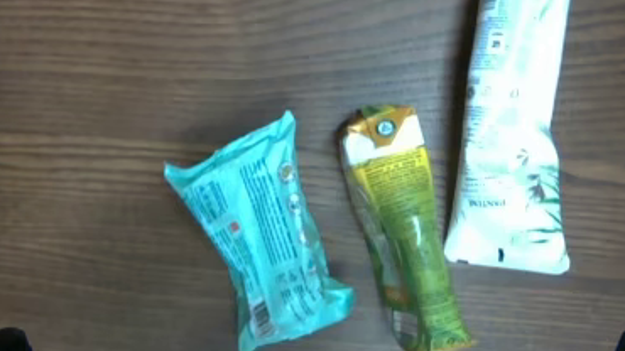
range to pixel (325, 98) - 34.6 cm.
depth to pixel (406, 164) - 28.7 cm.
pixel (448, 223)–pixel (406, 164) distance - 7.7 cm.
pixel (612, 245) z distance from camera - 34.3 cm.
